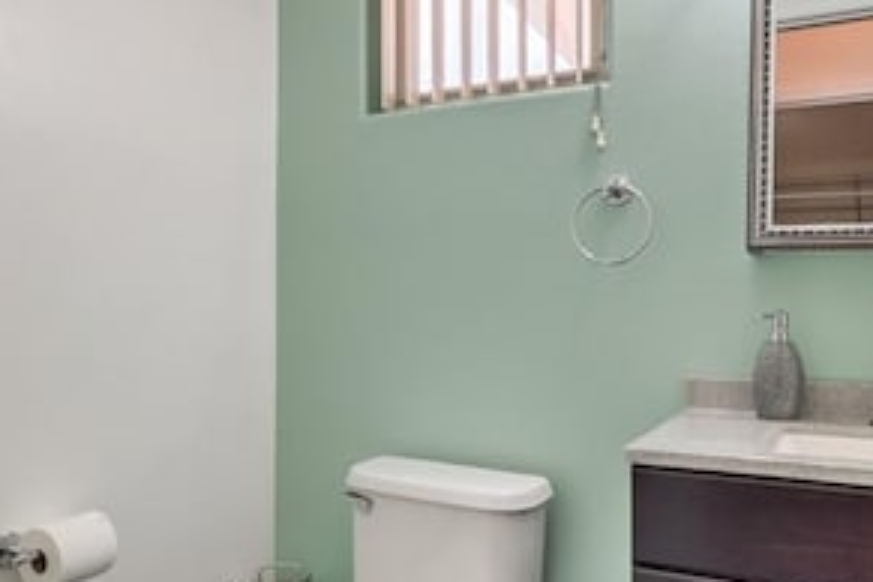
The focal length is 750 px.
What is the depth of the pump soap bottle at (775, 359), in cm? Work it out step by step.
Edges: (779, 310), (778, 421)
True size ≈ 20.0 cm
Size in the image = √((779 - 778)² + (421 - 310)²) = 111 px
Distance = focal length · true size / size in the image = 750 · 20.0 / 111 = 135.1 cm
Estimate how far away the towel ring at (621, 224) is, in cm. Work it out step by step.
Edges: (613, 174), (613, 267)
True size ≈ 19.3 cm
Size in the image = 267 - 174 = 93 px
Distance = focal length · true size / size in the image = 750 · 19.3 / 93 = 155.6 cm
